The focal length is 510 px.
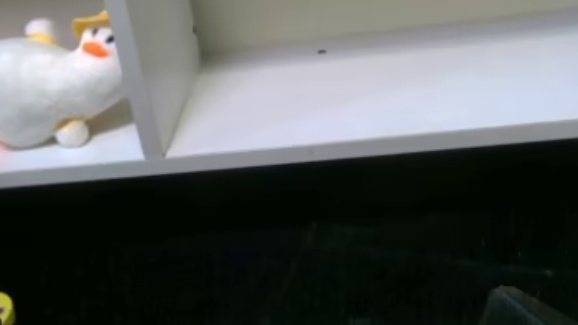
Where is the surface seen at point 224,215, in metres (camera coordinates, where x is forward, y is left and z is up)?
(0.406, 0.052, -0.042)

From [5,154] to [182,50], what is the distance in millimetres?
149

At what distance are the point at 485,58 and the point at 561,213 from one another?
0.122 m

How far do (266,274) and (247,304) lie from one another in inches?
1.06

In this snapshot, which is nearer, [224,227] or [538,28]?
[224,227]

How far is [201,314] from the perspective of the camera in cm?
32.3

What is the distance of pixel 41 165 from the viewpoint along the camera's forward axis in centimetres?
31.8

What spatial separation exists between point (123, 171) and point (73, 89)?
0.211 ft

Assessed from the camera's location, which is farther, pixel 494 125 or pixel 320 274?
pixel 320 274

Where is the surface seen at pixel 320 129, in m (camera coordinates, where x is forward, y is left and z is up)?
(0.321, -0.019, 0.021)

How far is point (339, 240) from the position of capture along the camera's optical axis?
36.9cm

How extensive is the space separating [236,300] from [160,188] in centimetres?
15.8

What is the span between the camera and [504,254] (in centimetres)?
34.4

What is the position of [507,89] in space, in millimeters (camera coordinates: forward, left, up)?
(342, -141, 48)

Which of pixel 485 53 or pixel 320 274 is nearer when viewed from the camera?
pixel 320 274

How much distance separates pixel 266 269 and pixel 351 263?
0.188 feet

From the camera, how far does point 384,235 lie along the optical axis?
370 millimetres

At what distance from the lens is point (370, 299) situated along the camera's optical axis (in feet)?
1.055

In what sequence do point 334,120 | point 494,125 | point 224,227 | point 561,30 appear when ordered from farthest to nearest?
point 561,30 → point 224,227 → point 334,120 → point 494,125

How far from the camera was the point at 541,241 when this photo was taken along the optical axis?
35.1 cm

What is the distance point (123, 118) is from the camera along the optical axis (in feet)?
1.182

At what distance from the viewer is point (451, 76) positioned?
368 mm

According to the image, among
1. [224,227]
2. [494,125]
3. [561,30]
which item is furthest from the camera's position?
[561,30]
